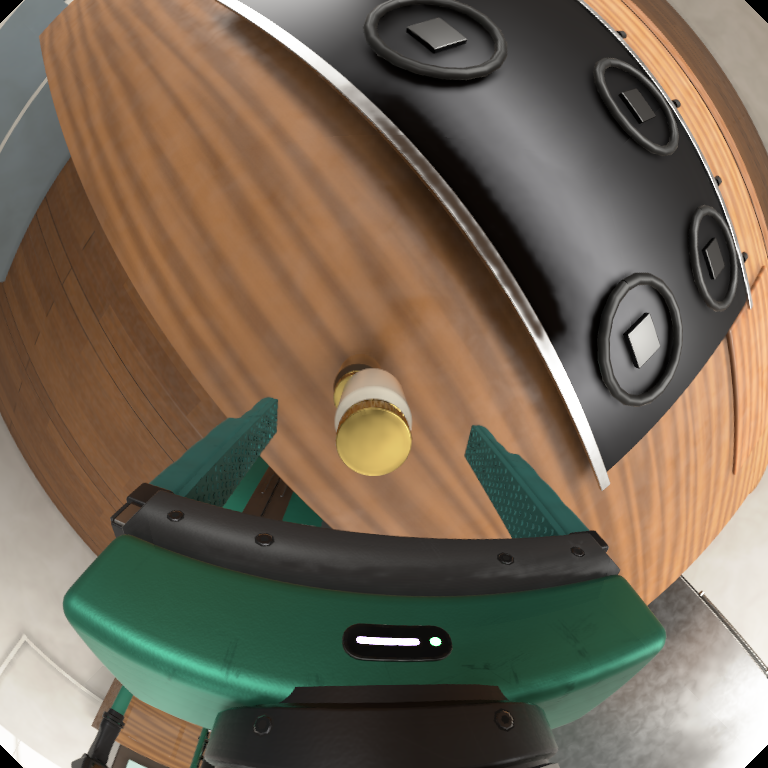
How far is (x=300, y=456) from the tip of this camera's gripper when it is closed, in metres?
0.241

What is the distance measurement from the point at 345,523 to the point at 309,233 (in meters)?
0.401

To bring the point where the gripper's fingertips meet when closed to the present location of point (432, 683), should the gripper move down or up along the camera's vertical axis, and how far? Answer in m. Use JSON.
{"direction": "down", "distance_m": 0.017}

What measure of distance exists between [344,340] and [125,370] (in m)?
1.602

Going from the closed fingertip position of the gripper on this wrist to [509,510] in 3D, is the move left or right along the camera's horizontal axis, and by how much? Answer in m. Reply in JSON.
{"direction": "right", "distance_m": 0.066}

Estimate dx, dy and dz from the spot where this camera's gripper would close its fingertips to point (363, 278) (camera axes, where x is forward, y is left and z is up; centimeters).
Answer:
(15.2, 1.8, 15.4)

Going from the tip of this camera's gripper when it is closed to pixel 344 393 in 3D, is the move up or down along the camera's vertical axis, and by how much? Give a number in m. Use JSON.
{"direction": "up", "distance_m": 0.023}

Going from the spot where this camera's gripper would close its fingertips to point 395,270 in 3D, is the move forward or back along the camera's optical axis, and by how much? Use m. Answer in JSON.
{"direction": "forward", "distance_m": 0.151}

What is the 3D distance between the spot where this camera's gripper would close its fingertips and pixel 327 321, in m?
0.203

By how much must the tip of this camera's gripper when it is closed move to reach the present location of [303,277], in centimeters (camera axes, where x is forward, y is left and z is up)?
(14.9, 8.9, 15.6)

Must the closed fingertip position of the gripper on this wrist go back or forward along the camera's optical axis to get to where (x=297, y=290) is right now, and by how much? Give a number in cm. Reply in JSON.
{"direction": "forward", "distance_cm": 15.2}

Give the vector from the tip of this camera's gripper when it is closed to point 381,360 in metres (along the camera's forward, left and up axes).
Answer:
(0.177, -0.004, 0.058)

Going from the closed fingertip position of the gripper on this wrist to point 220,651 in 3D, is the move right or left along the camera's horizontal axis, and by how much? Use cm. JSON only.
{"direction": "left", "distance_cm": 1.9}

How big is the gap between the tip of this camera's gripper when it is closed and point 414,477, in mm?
246

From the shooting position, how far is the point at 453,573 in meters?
0.062

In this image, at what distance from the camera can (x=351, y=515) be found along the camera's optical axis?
43.8 cm

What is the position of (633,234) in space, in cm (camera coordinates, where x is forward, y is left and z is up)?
(31.7, -35.5, 21.2)

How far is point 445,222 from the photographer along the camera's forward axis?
34.4 centimetres

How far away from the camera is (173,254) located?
335 millimetres

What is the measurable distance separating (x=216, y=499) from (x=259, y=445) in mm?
56
